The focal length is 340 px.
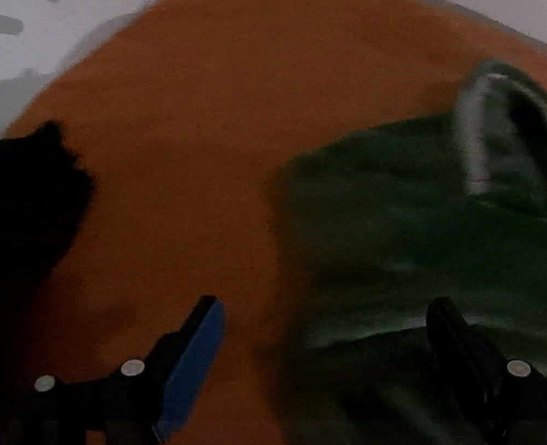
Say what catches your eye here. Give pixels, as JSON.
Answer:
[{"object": "garment", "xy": [464, 233]}, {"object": "black cloth", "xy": [1, 210]}, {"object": "blanket", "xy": [197, 124]}]

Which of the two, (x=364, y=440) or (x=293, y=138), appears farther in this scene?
(x=293, y=138)

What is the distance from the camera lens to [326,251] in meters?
0.273

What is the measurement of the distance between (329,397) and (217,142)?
272 millimetres

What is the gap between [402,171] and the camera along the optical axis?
0.313m

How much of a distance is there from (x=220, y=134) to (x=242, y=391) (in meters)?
0.260

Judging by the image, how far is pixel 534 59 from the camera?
0.545 m

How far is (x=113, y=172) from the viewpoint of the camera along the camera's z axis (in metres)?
0.345

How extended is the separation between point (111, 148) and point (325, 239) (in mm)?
271

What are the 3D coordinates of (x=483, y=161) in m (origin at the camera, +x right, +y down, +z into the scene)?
(0.232, -0.068, 0.318)

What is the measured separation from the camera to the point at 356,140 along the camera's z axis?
341 millimetres

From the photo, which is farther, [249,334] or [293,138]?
[293,138]

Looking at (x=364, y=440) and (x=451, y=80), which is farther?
(x=451, y=80)

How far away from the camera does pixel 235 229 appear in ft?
0.969

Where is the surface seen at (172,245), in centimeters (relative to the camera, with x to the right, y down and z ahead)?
(-9.0, 2.0, 29.2)

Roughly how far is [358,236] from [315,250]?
0.038 metres

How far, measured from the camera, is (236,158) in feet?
1.112

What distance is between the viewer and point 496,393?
2.41 inches
